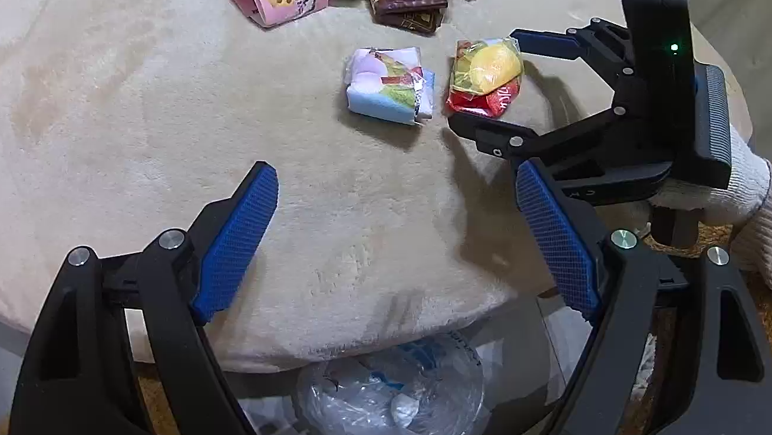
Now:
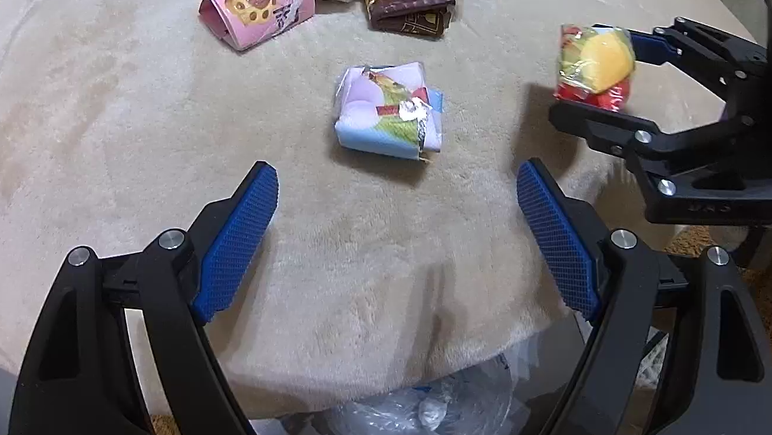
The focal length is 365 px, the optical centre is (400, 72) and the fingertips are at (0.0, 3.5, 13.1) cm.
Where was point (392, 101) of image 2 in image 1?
[394, 74]
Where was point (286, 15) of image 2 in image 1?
[305, 2]
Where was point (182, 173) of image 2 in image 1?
[212, 122]
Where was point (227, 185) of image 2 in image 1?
[250, 136]
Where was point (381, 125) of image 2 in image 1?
[385, 91]
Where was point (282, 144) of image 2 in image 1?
[300, 105]
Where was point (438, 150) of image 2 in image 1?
[429, 117]
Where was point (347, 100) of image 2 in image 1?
[357, 72]
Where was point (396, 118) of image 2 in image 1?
[397, 86]
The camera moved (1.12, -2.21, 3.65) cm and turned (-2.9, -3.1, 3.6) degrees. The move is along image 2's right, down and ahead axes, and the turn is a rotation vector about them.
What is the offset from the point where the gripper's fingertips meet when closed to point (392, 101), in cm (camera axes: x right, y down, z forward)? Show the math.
Match in image 1: (394, 74)
Lens distortion: small
Without the rotation = (394, 74) rotated by (2.9, 3.1, -3.6) degrees = (413, 55)
Disparity in y = 55 − 101 = -46 px
Pixels from centre = 55 − 72 = -17 px
Depth = (focal length × move down − pixels from centre × move ahead) ÷ disparity = (365 × (-2.21) − (-17) × 3.65) ÷ (-46) = (-806.65 − (-62.05)) ÷ (-46) = -744.6 ÷ (-46) = 16.2 cm
Right of the camera = (x − centre x) × depth ÷ focal length = (392 − 400) × 16.2 ÷ 365 = -0.4 cm
Down from the camera = (y − centre y) × depth ÷ focal length = (101 − 72) × 16.2 ÷ 365 = 1.3 cm
Offset = (right, down, depth) − fingertips = (-0.4, 1.3, 16.2) − (0.0, 3.5, 13.1) = (-0.4, -2.2, 3.1) cm
Between the fingers? no
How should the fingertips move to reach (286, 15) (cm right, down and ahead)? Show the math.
Match in image 1: (305, 2)
Lens distortion: small
Without the rotation = (305, 2) rotated by (2.9, 3.1, -3.6) degrees = (320, -11)
Disparity in x = 320 − 286 = 34 px
Pixels from centre = 320 − 400 = -80 px
Depth = (focal length × move right − pixels from centre × move ahead) ÷ disparity = (365 × 1.12 − (-80) × 3.65) ÷ 34 = (408.8 − (-292)) ÷ 34 = 700.8 ÷ 34 = 20.6 cm
Right of the camera ≈ -6.7 cm
Down from the camera ≈ -3.4 cm
Offset = (right, down, depth) − fingertips = (-6.7, -3.4, 20.6) − (0.0, 3.5, 13.1) = (-6.7, -6.9, 7.5) cm
Between the fingers? no
